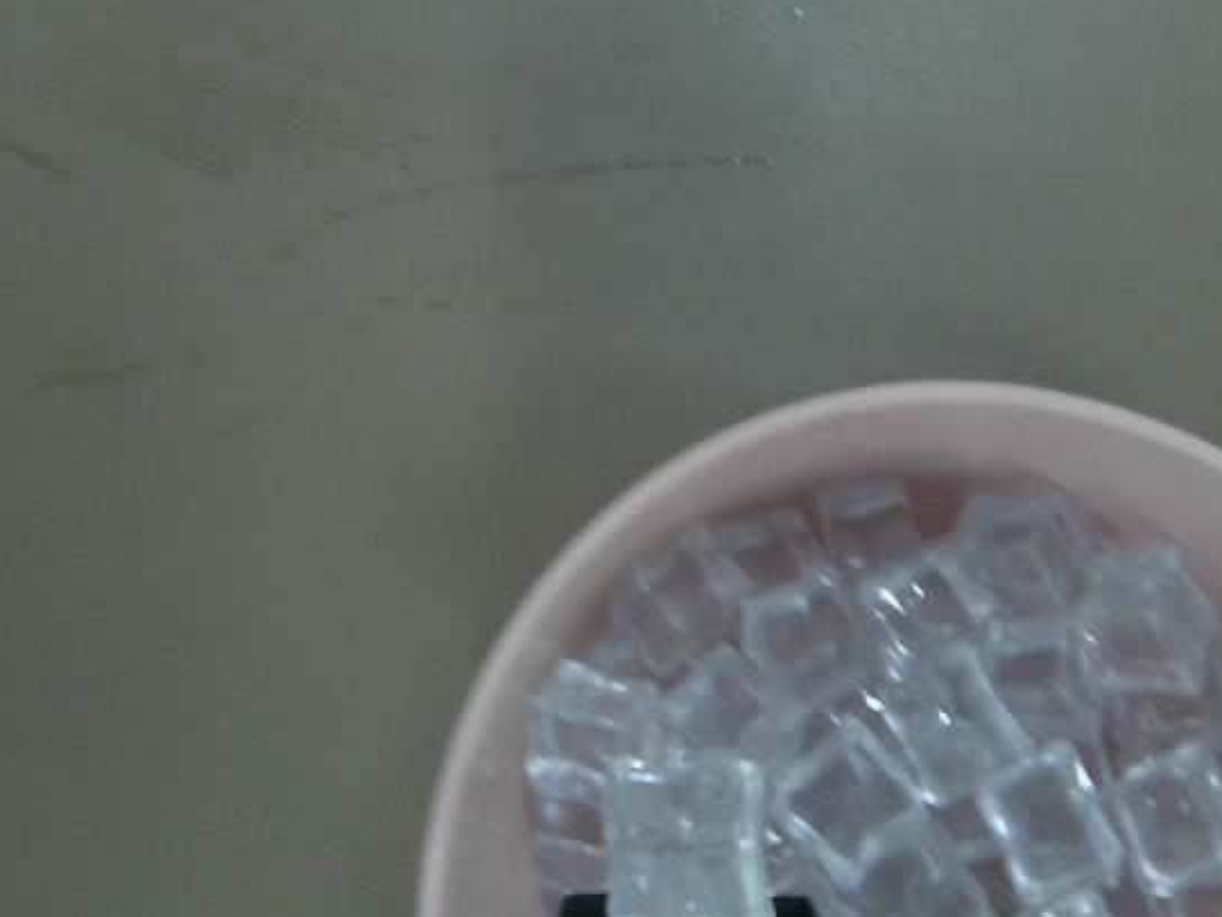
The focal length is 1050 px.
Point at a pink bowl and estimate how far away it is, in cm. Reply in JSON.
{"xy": [1150, 478], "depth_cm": 20.8}
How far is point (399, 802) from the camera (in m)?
0.284
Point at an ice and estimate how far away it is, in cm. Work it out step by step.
Location: (1039, 807)
Opposite edges: (1005, 850), (1098, 808)
Span in the image = sqrt((1098 - 1005)^2 + (850 - 808)^2) = 102 px
Real span: about 2.2 cm
Depth = focal length * real span / span in the image = 1050 * 2.2 / 102 = 22.6 cm
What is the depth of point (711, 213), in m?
0.310
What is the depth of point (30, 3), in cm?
33.5
